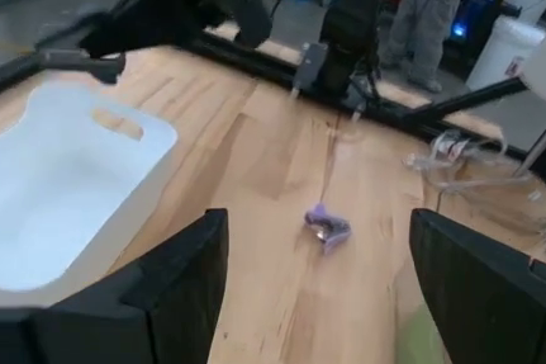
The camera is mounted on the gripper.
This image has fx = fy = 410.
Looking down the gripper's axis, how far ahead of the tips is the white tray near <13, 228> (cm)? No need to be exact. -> 20
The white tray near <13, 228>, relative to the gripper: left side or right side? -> left
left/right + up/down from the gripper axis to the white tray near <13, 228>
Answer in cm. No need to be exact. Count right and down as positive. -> (-24, 11)
